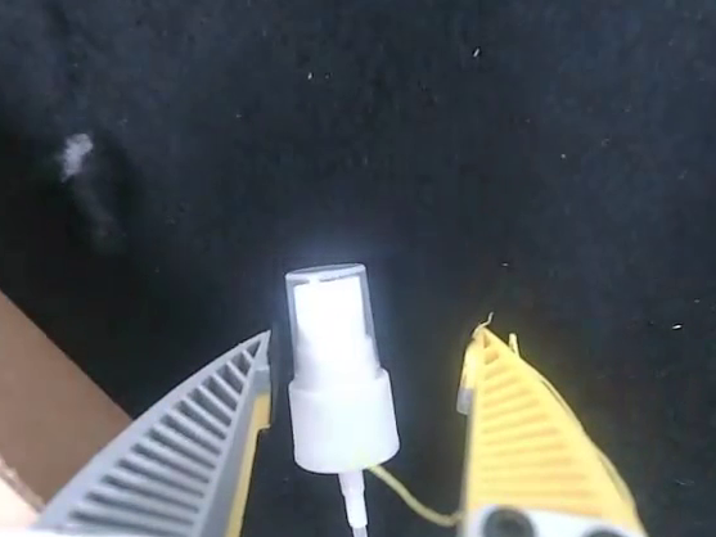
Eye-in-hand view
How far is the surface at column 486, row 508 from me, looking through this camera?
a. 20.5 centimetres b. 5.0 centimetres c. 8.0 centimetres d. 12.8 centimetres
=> c.
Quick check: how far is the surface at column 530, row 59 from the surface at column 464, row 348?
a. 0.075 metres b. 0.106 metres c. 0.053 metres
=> a.
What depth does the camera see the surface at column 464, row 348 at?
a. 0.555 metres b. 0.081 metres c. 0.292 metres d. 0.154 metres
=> d.
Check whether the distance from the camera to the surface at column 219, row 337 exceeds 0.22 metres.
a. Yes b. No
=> b.
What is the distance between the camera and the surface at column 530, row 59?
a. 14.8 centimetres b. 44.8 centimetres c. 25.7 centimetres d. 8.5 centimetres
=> a.
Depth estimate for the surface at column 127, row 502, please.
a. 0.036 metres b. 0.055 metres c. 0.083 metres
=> c.
